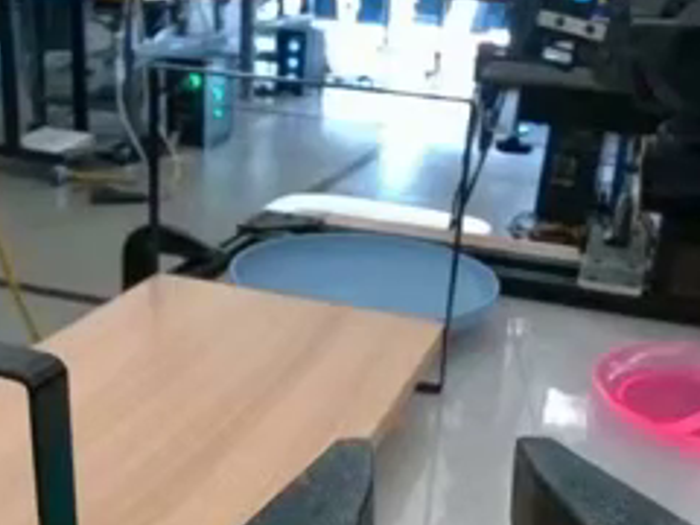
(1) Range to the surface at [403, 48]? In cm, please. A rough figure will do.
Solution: 445 centimetres.
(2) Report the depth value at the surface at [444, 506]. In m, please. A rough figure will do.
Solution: About 0.46 metres from the camera.
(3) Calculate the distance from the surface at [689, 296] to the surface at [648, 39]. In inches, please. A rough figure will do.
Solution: Just about 11 inches.
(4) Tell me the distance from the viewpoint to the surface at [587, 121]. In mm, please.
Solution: It's about 1081 millimetres away.
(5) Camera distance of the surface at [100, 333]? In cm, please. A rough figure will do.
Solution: 53 centimetres, roughly.
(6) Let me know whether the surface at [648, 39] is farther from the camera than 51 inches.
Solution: no
